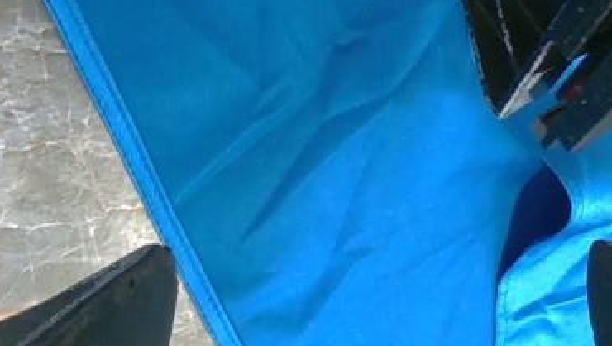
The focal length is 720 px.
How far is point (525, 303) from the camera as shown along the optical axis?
340 mm

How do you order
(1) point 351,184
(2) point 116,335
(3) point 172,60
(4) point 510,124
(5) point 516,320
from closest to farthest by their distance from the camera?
(2) point 116,335 → (3) point 172,60 → (1) point 351,184 → (4) point 510,124 → (5) point 516,320

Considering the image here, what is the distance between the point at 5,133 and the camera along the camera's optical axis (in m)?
0.22

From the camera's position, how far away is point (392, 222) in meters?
0.29

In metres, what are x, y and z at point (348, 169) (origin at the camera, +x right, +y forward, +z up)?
(0.017, 0.277, 0.001)

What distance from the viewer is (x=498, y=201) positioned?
31.4cm

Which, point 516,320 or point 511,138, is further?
point 516,320

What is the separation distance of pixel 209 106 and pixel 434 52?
3.59 inches

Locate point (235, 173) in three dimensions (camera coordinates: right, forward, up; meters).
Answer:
(-0.024, 0.258, 0.000)

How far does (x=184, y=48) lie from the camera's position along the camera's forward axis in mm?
237

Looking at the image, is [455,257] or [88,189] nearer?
[88,189]

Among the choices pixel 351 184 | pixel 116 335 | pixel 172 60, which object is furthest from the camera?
pixel 351 184

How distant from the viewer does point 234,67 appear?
245mm

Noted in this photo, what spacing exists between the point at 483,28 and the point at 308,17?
6.1cm

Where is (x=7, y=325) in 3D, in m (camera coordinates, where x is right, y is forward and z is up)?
(-0.042, 0.106, -0.021)

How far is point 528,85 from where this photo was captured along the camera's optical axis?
21.5cm

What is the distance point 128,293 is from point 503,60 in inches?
6.25

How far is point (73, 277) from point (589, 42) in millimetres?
178

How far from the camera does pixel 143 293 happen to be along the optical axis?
0.13 m

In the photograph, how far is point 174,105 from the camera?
0.792 feet

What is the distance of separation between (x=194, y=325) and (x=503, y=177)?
145 millimetres

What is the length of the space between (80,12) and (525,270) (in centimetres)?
22.4
